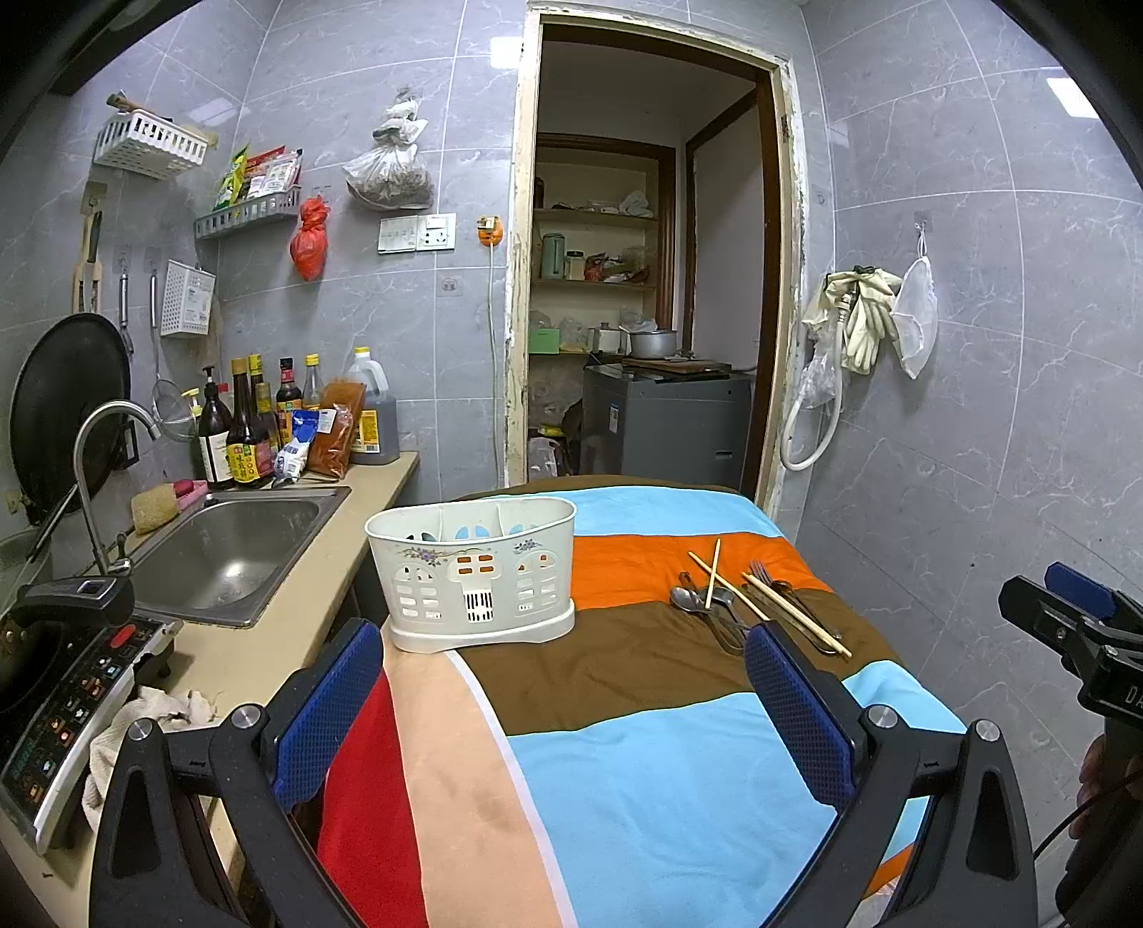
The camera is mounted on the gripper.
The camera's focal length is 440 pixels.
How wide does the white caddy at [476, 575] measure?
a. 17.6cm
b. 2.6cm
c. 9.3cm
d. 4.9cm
a.
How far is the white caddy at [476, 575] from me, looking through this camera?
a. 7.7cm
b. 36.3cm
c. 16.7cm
b.
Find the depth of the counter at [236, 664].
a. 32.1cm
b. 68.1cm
a.
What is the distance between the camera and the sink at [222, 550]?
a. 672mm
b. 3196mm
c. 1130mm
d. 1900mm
a.
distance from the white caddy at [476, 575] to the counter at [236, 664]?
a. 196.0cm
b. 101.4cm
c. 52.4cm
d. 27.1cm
d.
